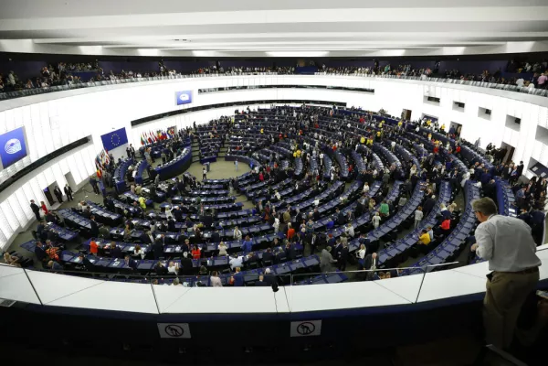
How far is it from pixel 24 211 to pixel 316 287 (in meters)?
16.7

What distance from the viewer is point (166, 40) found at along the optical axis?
46.2 ft

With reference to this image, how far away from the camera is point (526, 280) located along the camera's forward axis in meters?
2.44

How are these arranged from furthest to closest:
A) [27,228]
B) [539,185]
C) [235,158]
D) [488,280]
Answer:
[235,158] → [27,228] → [539,185] → [488,280]

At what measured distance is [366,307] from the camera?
299cm

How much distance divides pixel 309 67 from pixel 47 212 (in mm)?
31547

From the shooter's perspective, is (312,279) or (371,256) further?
(371,256)

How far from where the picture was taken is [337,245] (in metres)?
9.48

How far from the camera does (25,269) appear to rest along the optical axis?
3.29 meters

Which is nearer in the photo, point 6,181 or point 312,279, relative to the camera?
point 312,279

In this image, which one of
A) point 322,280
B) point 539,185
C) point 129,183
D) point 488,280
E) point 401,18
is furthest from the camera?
point 129,183

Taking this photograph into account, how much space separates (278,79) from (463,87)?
2080 cm

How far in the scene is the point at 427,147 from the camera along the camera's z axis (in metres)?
19.0

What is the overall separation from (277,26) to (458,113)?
18922 mm

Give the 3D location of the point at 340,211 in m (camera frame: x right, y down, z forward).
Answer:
(2.76, 1.20, 11.72)

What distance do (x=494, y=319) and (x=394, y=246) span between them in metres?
7.06

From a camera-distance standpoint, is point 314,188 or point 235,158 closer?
point 314,188

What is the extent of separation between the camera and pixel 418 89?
83.4 feet

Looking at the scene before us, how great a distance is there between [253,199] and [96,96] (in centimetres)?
1375

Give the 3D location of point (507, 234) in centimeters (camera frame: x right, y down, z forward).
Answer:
(205, 45, 247)

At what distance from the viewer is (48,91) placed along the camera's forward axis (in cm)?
1566

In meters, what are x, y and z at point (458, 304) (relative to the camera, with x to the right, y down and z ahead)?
(1.90, 1.25, 2.90)

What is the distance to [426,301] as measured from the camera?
2977mm
